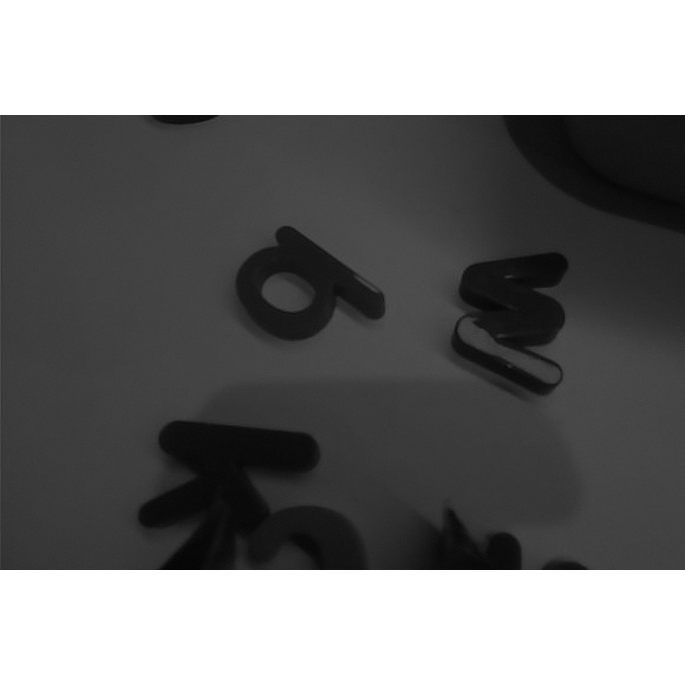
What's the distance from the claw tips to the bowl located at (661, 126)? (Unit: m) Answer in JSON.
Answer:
{"result_m": 0.096}
